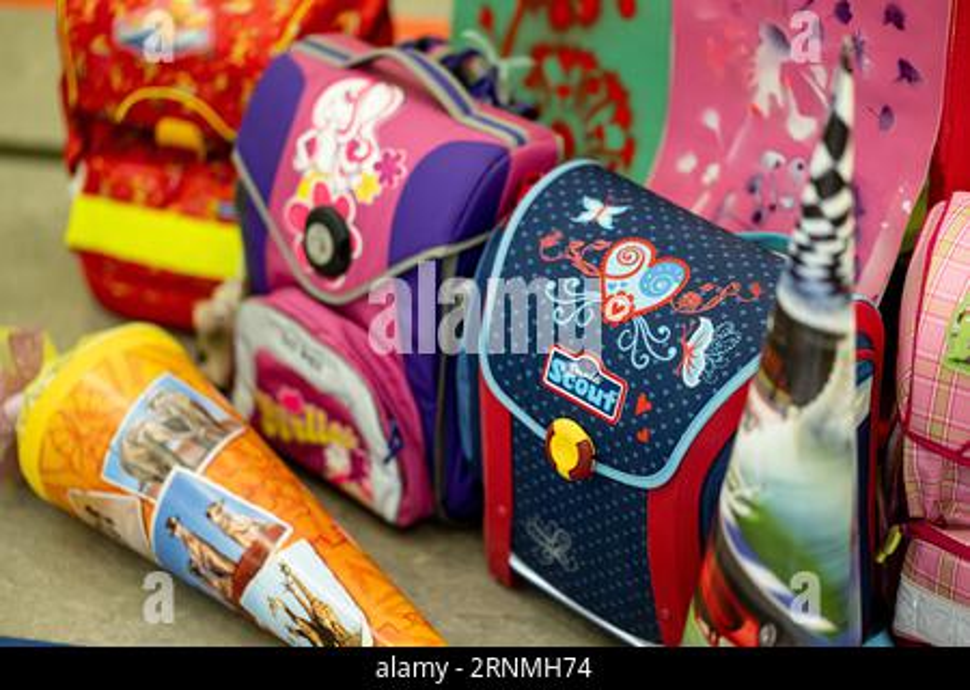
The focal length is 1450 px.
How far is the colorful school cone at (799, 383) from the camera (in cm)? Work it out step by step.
Edge pixels: (843, 48), (843, 644)
True size: about 40.0 cm
Size in pixels = 644 - 48 = 596 px
Depth = focal length * true size / size in pixels = 1450 * 40.0 / 596 = 97.3 cm
